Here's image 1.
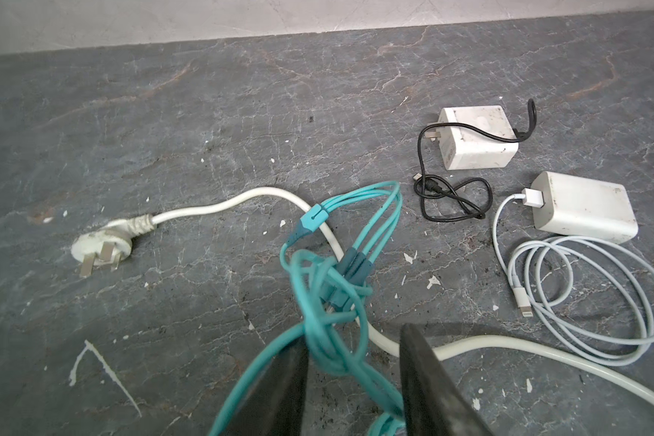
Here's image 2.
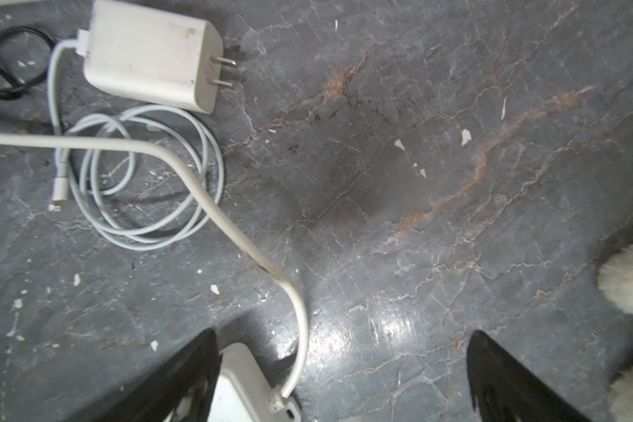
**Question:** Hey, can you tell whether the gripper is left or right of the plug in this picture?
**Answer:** Right

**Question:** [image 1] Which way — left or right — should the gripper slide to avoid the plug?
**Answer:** Right

